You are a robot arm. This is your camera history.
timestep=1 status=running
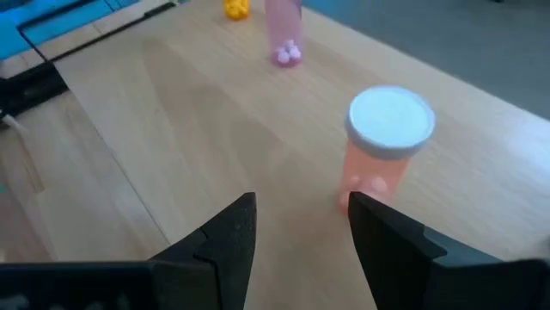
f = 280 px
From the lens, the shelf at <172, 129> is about 17.2 centimeters away.
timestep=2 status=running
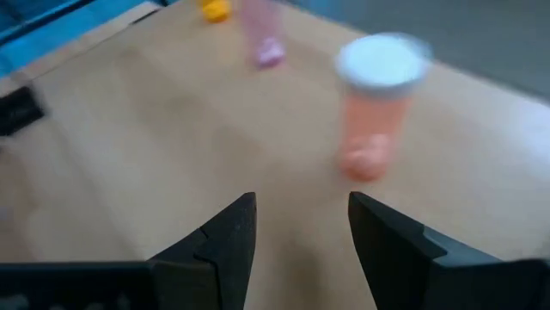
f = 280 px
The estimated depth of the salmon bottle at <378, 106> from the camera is 9.5 centimeters.
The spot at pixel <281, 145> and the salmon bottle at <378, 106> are 6.3 centimeters apart.
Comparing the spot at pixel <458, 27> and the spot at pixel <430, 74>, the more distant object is the spot at pixel <458, 27>.
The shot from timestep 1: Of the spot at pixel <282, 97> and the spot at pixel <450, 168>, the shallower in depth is the spot at pixel <450, 168>.
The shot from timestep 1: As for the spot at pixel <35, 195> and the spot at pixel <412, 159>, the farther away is the spot at pixel <35, 195>.
